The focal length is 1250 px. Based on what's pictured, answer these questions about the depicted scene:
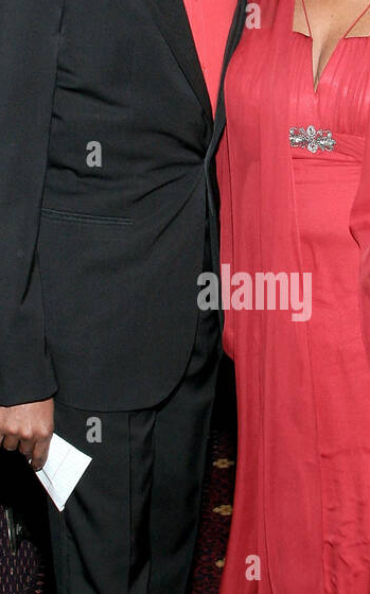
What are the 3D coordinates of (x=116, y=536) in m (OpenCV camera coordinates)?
(-0.10, 0.36, 1.85)

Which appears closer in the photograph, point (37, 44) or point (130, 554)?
point (37, 44)

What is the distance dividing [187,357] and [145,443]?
14 centimetres

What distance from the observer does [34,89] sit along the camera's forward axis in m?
1.60

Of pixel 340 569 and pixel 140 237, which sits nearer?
pixel 140 237

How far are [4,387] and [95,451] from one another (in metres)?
0.20

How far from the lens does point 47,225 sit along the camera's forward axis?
1.71m

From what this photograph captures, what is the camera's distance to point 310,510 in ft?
6.66

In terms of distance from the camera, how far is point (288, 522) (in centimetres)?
206

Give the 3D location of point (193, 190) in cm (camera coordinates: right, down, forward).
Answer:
(1, -15, 179)

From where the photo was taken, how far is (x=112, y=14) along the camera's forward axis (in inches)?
64.9

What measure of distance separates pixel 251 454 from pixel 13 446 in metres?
0.53

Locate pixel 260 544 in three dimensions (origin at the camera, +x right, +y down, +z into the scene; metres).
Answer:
(0.13, 0.43, 2.15)

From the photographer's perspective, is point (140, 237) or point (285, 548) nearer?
point (140, 237)

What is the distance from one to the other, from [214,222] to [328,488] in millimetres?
489

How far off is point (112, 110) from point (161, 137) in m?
0.08

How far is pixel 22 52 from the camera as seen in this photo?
5.18 feet

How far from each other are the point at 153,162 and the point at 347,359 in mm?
467

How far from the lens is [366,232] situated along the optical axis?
182 cm

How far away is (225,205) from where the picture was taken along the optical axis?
6.75 feet

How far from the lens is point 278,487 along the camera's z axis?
206cm
